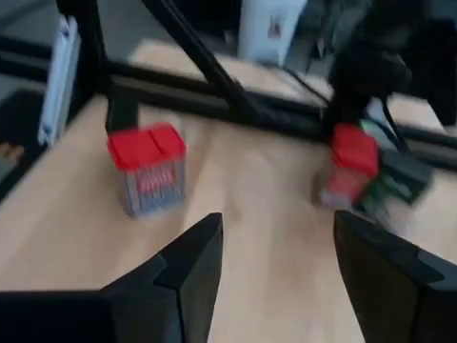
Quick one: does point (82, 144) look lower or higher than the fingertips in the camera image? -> Higher.
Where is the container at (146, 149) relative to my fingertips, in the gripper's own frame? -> Left: 10.3 cm, then down: 2.3 cm, then forward: 17.5 cm.
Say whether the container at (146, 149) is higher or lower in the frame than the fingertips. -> Higher.
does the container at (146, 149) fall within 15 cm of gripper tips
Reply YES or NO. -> NO.
